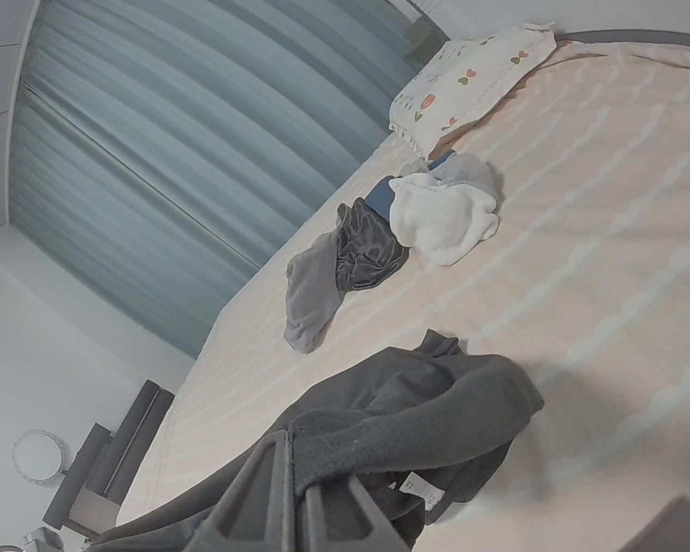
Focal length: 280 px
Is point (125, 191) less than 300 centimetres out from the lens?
yes
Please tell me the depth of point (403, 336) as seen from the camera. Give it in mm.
I'd estimate 373 millimetres.
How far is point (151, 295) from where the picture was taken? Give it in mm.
Point (151, 295) sits about 2146 millimetres away.
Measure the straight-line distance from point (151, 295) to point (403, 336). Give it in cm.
Somewhere around 254.8 centimetres.
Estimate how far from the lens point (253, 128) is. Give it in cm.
About 139.0 centimetres.
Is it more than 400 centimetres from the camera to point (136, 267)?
no
